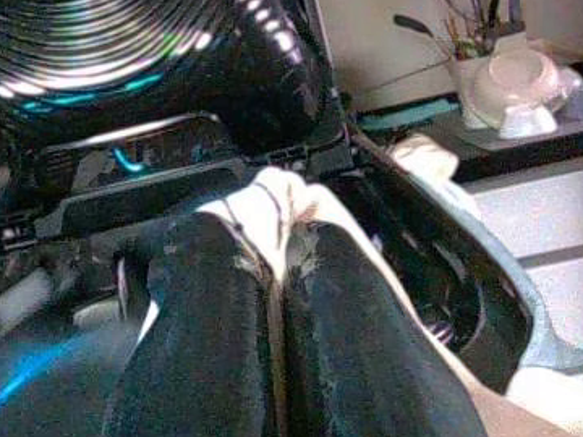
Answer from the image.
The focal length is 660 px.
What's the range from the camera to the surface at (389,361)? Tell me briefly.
The surface at (389,361) sits 2.6 inches from the camera.
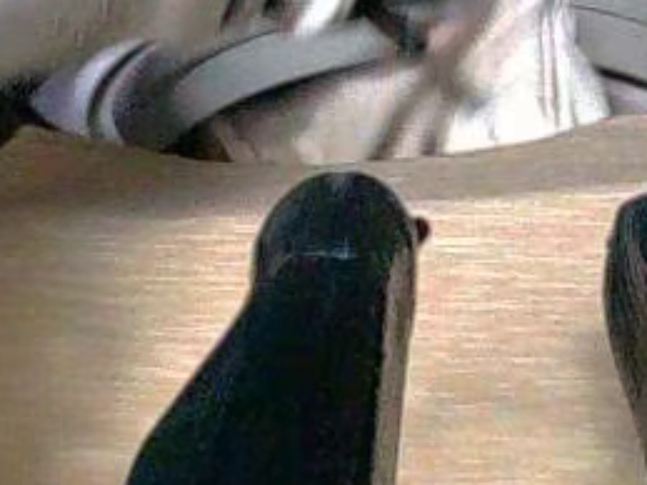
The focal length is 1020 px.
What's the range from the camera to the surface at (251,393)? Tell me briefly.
The surface at (251,393) sits 2.7 inches from the camera.
